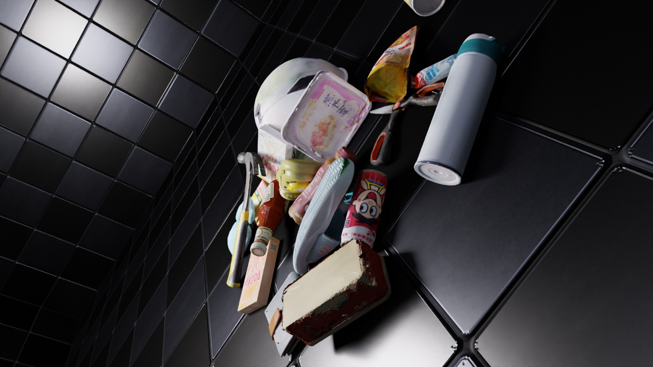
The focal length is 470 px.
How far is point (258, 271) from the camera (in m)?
1.01
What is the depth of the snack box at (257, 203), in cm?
120.6
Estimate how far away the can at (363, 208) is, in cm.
76.2
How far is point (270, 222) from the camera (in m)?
1.02
